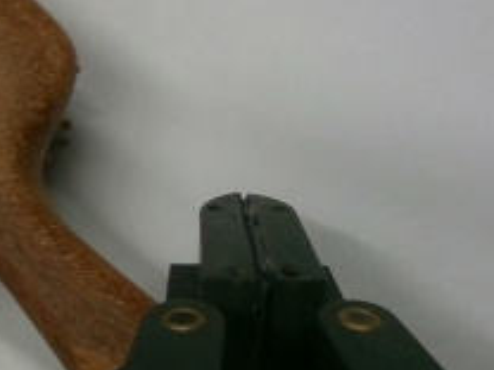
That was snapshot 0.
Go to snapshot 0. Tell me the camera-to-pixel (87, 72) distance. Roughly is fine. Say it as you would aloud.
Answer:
Fifteen centimetres
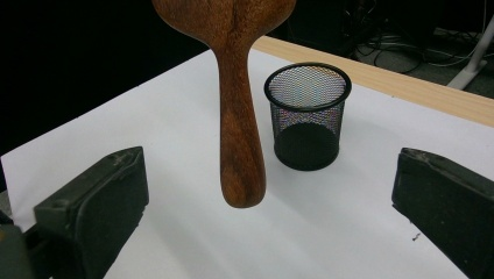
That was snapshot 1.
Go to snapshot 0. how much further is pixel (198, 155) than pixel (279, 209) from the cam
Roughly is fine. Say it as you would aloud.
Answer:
Four centimetres
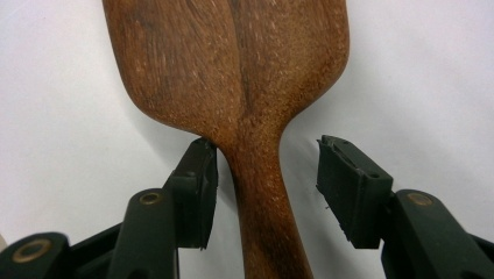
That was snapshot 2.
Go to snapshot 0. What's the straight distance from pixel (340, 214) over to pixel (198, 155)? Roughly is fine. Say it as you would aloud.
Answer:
Four centimetres
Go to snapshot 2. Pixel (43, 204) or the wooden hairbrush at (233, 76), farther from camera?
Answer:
Pixel (43, 204)
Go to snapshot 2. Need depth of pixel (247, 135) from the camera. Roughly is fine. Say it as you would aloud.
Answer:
Seven centimetres
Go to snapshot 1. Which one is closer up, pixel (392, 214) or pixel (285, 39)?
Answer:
Pixel (392, 214)
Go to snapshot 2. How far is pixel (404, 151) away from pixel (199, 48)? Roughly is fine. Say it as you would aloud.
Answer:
Ten centimetres
